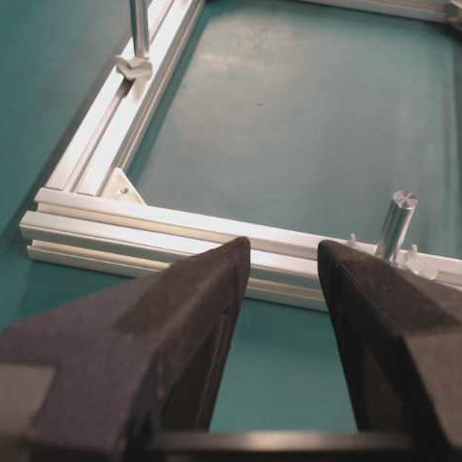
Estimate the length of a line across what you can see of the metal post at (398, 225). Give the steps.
Actual size ≈ 1.2 cm
Opposite edges: (384, 221), (408, 229)
Size in pixels = √((408 - 384)² + (229 - 221)²) = 25 px
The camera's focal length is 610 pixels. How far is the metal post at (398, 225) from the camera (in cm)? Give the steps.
Depth = focal length · actual size / size in pixels = 610 · 1.2 / 25 = 29.3 cm
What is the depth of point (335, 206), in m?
0.40
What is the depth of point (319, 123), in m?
0.45
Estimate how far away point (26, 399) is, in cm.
6.7
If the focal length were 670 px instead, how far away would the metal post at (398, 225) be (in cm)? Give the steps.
Depth = focal length · actual size / size in pixels = 670 · 1.2 / 25 = 32.2 cm
